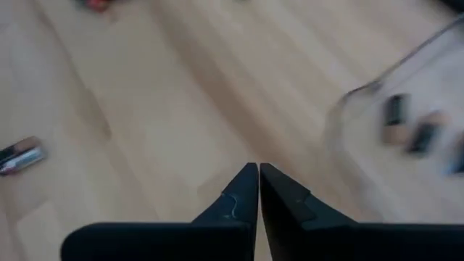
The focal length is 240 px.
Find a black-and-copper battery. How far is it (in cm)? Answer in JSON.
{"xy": [25, 152], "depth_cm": 25.7}
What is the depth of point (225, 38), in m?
0.279
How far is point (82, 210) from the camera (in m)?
0.243
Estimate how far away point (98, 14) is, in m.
0.312
